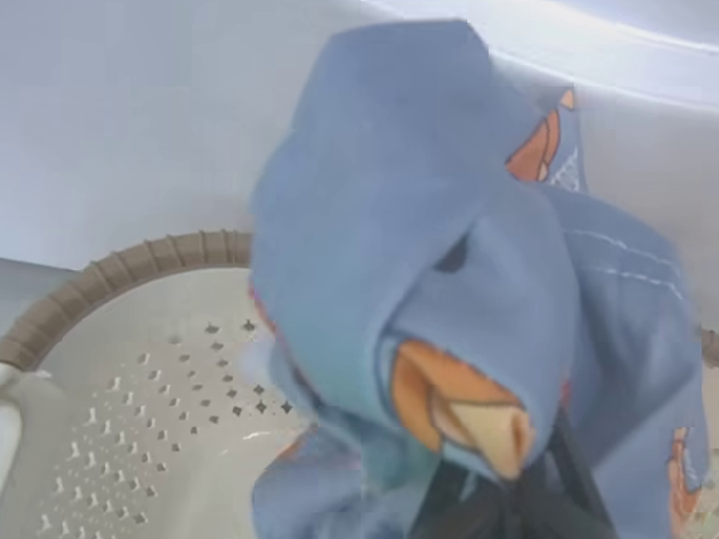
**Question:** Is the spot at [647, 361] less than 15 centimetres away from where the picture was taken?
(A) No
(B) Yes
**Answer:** B

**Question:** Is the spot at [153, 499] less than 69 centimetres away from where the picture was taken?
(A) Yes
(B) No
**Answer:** A

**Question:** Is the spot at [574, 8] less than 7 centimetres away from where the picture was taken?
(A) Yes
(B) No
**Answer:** B

